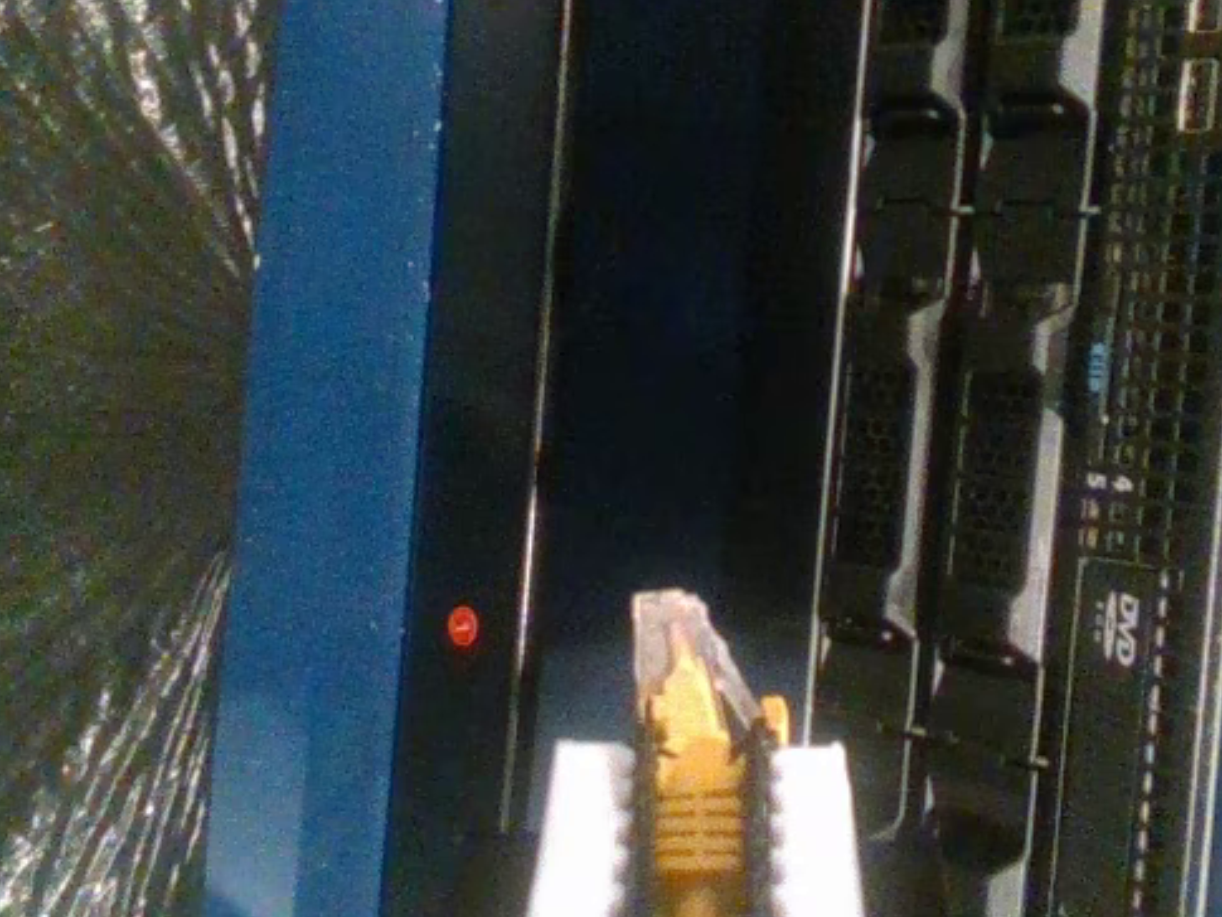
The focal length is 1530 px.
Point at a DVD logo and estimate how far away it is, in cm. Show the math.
Pixel: (1124, 605)
Endpoints: (1118, 663), (1123, 593)
Size in the image = sqrt((1123 - 1118)^2 + (663 - 593)^2) = 70 px
Actual size ≈ 1.4 cm
Distance = focal length * actual size / size in the image = 1530 * 1.4 / 70 = 30.6 cm
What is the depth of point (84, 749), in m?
0.307
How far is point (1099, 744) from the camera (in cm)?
29.8
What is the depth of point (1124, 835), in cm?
29.5
